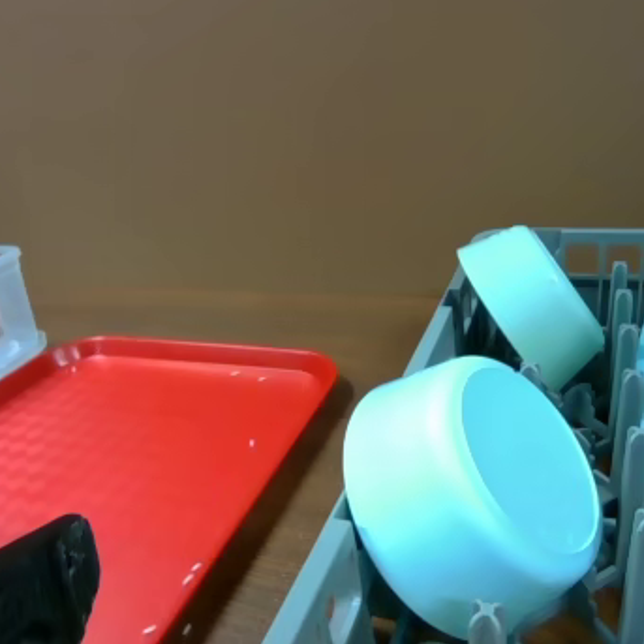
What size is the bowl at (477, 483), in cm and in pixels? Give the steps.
Real size ≈ 10.0 cm
Opposite edges: (420, 371), (525, 623)
Size in pixels = √((525 - 420)² + (623 - 371)²) = 273 px
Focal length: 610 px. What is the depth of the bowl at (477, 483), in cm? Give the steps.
Distance from the camera = focal length × real size / size in pixels = 610 × 10.0 / 273 = 22.3 cm
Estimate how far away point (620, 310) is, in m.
0.464
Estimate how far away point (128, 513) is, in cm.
38.3
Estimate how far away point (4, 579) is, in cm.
7.3
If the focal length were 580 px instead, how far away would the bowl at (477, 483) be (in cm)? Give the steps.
Distance from the camera = focal length × real size / size in pixels = 580 × 10.0 / 273 = 21.2 cm
